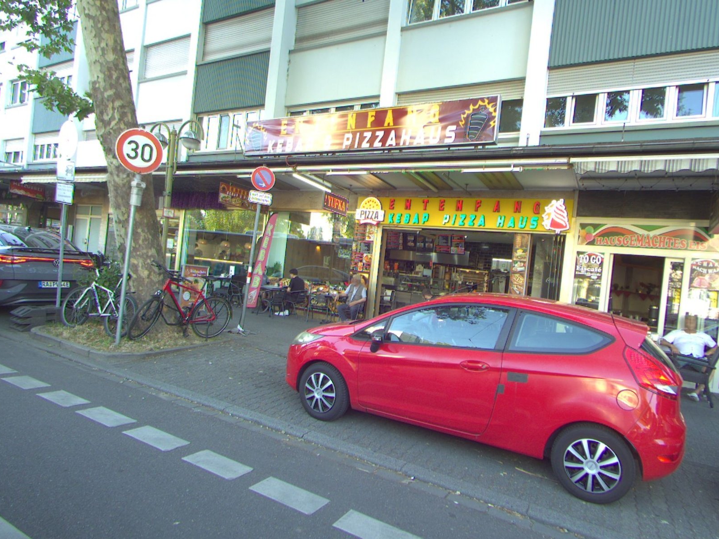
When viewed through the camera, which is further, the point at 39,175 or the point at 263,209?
the point at 39,175

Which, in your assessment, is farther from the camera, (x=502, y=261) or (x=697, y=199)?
(x=502, y=261)

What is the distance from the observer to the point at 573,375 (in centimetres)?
347

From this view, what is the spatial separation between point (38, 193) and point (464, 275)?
17.3 m

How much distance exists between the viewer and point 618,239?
27.4ft

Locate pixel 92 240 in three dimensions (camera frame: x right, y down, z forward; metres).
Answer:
(-10.64, -1.09, 17.88)

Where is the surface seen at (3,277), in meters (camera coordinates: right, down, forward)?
(-5.97, 0.13, 7.54)

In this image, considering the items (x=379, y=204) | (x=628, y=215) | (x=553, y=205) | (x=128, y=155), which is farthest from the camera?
(x=379, y=204)

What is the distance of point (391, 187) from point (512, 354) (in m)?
7.33

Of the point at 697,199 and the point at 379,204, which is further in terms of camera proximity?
the point at 379,204

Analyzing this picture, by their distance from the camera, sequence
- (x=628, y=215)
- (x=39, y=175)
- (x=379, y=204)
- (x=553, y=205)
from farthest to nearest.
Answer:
1. (x=39, y=175)
2. (x=379, y=204)
3. (x=553, y=205)
4. (x=628, y=215)

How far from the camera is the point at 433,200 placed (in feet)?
33.7

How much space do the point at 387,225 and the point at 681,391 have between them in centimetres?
802

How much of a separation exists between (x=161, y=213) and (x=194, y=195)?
470cm

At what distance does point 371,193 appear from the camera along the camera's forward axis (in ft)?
36.5

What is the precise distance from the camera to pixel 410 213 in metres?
10.5

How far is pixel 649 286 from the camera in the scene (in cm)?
1260

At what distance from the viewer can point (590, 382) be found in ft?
11.2

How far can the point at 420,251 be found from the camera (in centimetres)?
1403

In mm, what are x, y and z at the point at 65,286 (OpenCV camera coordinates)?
(-5421, 307, 8272)

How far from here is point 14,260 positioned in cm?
754

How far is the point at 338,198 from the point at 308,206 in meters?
1.85

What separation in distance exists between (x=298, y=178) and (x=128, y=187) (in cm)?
474
